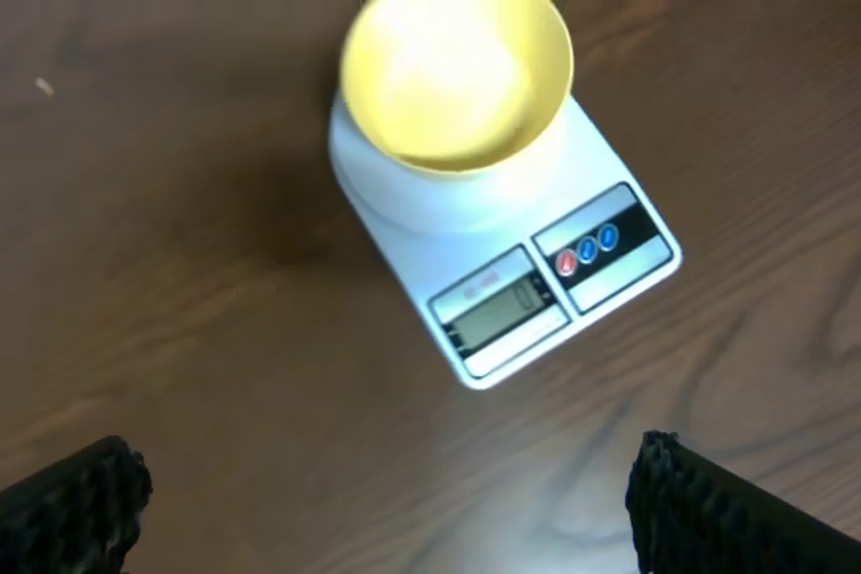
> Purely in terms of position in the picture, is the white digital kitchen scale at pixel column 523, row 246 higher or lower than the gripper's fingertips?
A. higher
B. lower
A
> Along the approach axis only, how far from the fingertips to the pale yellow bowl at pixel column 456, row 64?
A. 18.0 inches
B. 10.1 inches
B
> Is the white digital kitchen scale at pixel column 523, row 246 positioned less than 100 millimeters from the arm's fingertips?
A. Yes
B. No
B
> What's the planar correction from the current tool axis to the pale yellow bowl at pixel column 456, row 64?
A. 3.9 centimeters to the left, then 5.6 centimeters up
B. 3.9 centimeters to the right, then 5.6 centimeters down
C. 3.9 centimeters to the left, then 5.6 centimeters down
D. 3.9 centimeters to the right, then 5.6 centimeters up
D
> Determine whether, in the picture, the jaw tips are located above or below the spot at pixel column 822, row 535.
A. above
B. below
A
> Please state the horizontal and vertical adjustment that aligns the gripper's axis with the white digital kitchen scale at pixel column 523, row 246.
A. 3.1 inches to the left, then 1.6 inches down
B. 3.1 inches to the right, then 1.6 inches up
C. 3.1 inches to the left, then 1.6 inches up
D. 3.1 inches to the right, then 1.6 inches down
D
